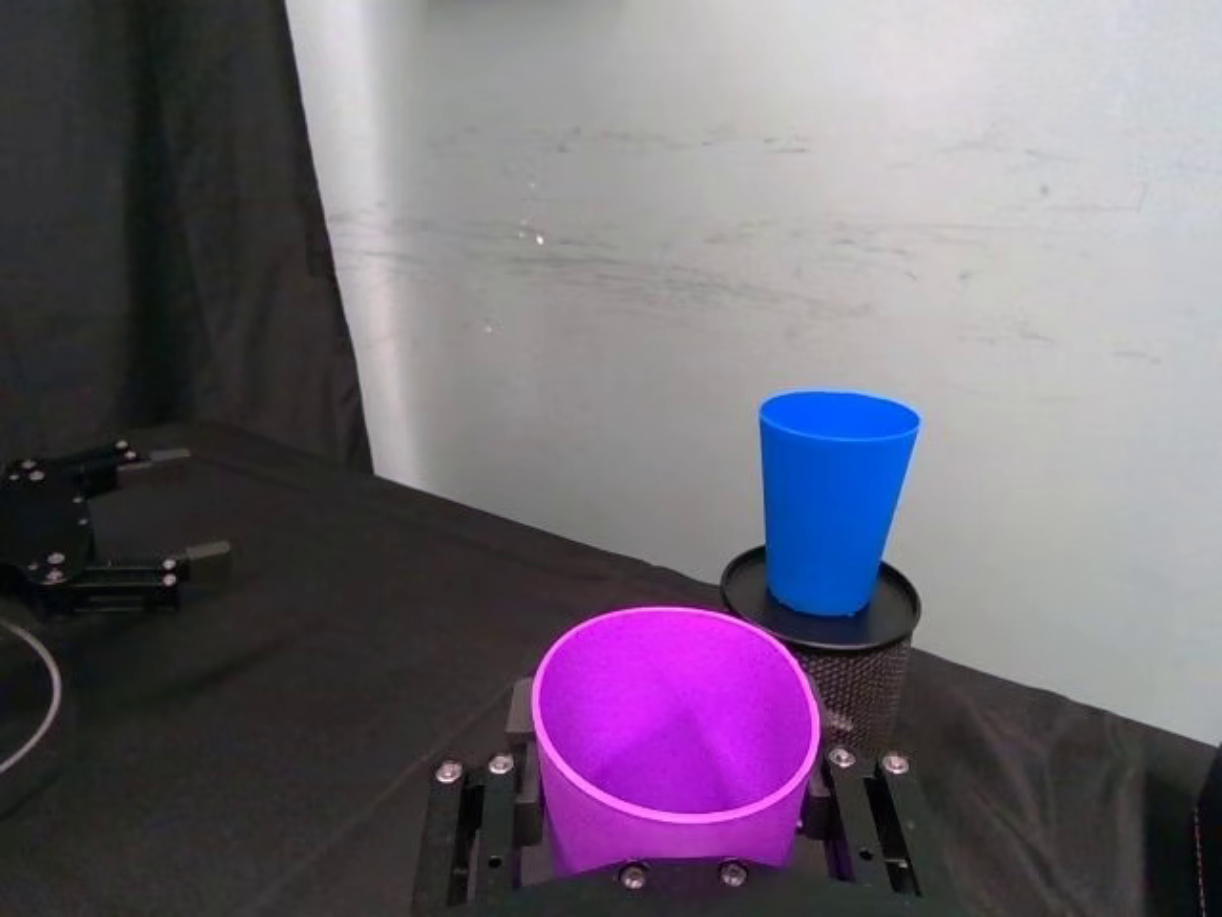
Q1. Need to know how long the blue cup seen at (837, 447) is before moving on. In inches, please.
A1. About 3.7 in.

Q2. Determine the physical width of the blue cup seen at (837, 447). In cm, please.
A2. About 5.1 cm.

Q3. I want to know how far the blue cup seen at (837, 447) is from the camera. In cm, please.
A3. About 27.5 cm.

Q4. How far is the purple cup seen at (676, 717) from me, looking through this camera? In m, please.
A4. About 0.163 m.

